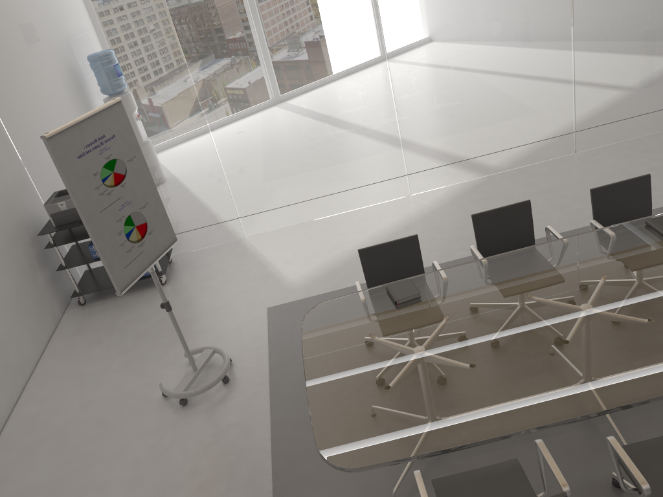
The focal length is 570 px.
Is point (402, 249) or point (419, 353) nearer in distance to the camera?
point (419, 353)

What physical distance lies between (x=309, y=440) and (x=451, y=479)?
1.19m

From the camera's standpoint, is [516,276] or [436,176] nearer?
[516,276]

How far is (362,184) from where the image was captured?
6214 mm

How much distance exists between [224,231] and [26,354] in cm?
227

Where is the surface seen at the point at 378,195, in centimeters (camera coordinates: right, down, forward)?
(51, -59, 630)

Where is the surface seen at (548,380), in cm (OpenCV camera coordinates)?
(99, 60, 262)

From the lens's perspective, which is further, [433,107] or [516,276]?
[433,107]

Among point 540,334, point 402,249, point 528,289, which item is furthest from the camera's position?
point 402,249

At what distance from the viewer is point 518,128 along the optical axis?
6.12 meters

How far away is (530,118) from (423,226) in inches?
68.1

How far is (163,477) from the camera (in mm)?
3599

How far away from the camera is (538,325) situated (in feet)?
9.69

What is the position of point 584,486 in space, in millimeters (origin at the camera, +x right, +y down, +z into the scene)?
(1286, 1207, 2914)

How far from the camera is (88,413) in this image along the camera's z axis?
432cm

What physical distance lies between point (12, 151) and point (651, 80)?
6535 millimetres

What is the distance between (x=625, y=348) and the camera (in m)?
2.69

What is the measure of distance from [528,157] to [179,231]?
389 cm

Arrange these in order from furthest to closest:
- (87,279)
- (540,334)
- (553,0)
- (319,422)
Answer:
(87,279) → (553,0) → (540,334) → (319,422)

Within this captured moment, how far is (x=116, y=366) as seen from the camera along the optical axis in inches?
187

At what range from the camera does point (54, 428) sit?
14.0 feet

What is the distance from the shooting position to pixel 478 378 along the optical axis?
2730 mm

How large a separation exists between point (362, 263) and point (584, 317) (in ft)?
4.87
